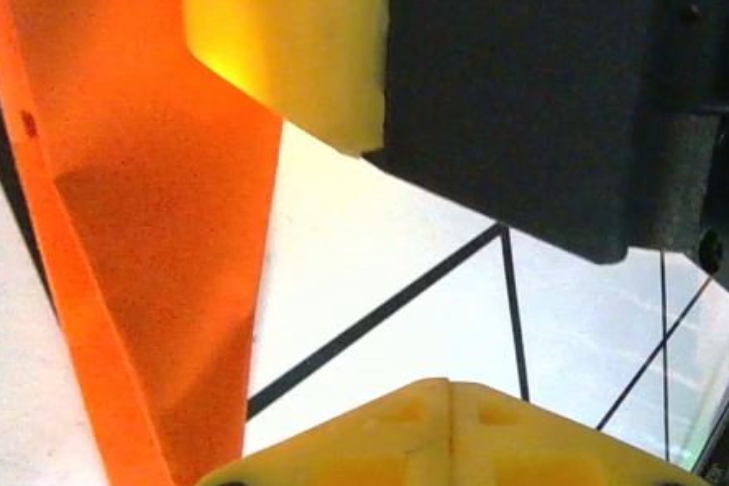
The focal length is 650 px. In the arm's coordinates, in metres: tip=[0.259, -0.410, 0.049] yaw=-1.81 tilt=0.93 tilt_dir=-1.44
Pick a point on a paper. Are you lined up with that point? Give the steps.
Paper: pixel (109, 27)
Spot straight below the gripper: (277, 344)
Gap right in the picture ≈ -0.026 m
Gap up in the picture ≈ 0.054 m
Picture right, in the arm's axes = (cos(yaw), sin(yaw)) = (cos(-1.81), sin(-1.81)) = (-0.237, -0.972)
Picture up, in the arm's axes = (-sin(yaw), cos(yaw)) = (0.972, -0.237)
Move = gap right · picture right + gap up · picture up = -0.026 · (-0.237, -0.972) + 0.054 · (0.972, -0.237) = (0.059, 0.012) m
Goal = tip + move = (0.259, -0.410) + (0.059, 0.012) = (0.318, -0.398) m
Distance to move = √(0.059² + 0.012²) = 0.060 m
Lined up (within 0.02 m)? 0.060 ≥ 0.02, so no
